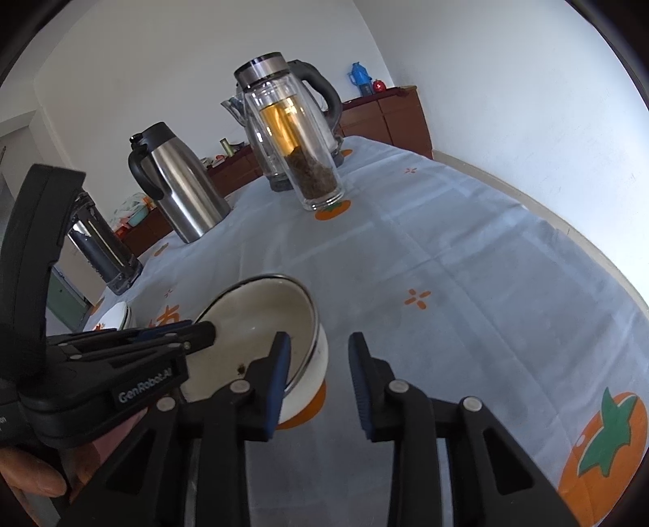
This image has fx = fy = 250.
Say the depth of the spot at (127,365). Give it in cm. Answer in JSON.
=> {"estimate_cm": 7.4}
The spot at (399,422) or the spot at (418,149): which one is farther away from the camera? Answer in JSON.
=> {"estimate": "spot at (418,149)"}
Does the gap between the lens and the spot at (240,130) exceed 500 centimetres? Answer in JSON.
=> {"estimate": false}
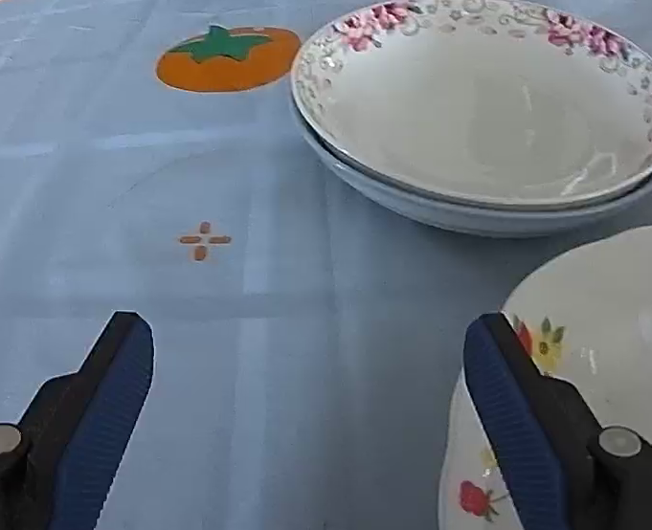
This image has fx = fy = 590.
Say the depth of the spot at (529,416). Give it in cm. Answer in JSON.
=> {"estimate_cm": 8.8}
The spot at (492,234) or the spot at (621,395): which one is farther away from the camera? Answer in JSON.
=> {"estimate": "spot at (492,234)"}
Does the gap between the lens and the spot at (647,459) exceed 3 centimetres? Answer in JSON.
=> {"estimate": true}
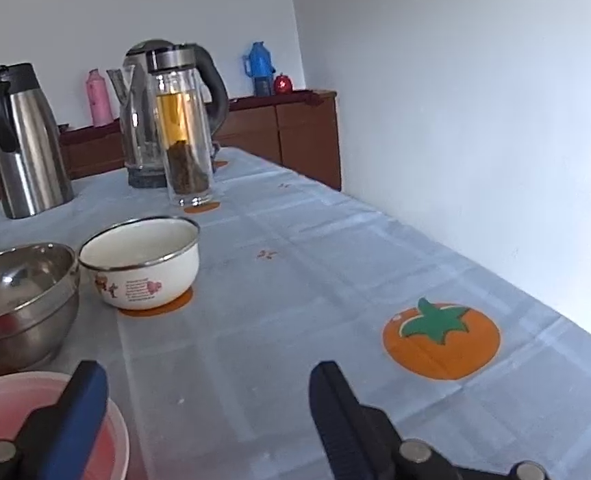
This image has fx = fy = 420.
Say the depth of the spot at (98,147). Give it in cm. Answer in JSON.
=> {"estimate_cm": 209.0}
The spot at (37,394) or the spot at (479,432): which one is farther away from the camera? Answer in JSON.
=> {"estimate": "spot at (479,432)"}
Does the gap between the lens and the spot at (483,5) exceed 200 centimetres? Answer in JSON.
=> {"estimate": false}
